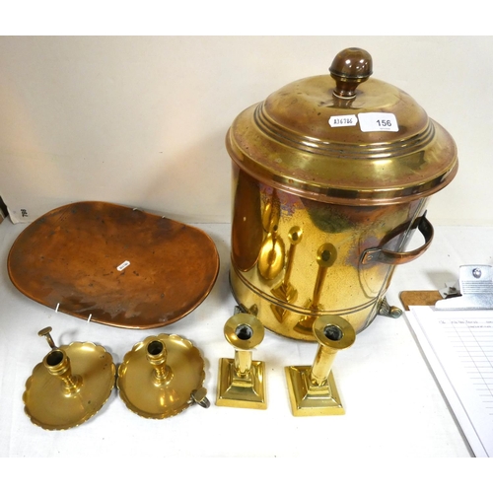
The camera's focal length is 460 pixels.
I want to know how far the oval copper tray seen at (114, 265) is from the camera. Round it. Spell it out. eighty-five centimetres
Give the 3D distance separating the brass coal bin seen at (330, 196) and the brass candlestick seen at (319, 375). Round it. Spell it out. twenty-six centimetres
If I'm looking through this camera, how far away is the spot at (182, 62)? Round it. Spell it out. seventy-six centimetres
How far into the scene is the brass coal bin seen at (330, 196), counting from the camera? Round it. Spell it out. fifty-four centimetres
